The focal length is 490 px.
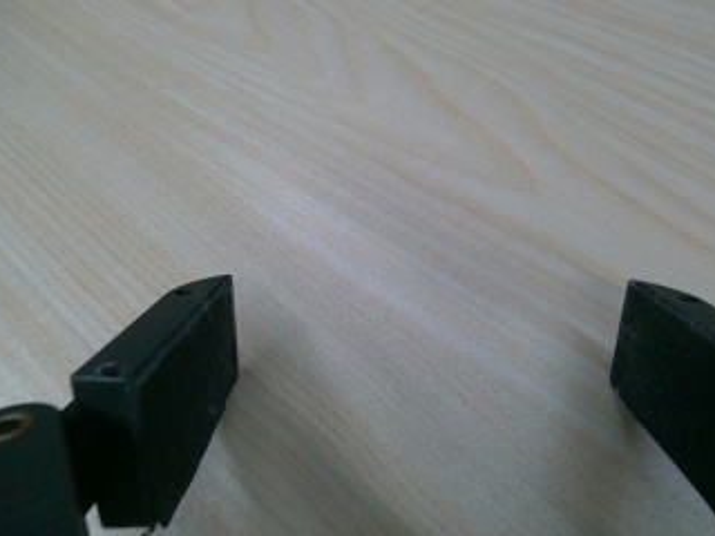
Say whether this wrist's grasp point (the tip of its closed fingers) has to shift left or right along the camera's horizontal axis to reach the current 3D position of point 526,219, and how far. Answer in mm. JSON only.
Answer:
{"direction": "right", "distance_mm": 29}

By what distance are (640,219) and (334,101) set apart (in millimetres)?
89

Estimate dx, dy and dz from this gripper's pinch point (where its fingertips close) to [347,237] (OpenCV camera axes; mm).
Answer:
(-16, -14, 7)

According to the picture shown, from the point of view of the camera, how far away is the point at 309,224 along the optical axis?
0.122 m

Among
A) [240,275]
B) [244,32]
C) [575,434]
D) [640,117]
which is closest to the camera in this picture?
[575,434]

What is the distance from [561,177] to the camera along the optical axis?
12.7cm

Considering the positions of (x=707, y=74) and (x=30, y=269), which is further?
(x=707, y=74)

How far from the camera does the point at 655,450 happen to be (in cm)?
9.3

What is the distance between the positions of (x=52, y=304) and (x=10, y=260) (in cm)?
1.8

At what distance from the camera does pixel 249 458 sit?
9.5 centimetres

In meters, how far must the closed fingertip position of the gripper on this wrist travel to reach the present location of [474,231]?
0.023

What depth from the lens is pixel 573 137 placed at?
0.133m

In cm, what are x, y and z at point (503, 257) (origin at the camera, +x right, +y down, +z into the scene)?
(3.5, -0.2, 11.5)

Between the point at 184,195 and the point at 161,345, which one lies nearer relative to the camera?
the point at 161,345

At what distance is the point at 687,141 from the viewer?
5.17 inches

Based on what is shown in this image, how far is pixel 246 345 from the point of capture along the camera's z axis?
0.107 meters

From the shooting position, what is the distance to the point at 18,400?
0.334 ft

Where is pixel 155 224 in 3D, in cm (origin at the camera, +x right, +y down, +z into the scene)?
(-5.0, -1.1, 12.3)

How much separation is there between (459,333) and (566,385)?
0.024 m

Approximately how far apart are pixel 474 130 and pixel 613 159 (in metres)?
0.038

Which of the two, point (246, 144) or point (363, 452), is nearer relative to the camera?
point (363, 452)

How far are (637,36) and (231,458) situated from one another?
0.172 m

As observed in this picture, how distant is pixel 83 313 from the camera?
0.111 metres

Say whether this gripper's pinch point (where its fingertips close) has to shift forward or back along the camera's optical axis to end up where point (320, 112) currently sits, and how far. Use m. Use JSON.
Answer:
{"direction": "forward", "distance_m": 0.029}

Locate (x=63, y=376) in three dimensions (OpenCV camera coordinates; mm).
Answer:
(-62, 23, 105)

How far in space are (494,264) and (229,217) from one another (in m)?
0.067

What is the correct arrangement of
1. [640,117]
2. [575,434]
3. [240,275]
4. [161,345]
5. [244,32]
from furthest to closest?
[244,32] → [640,117] → [240,275] → [575,434] → [161,345]
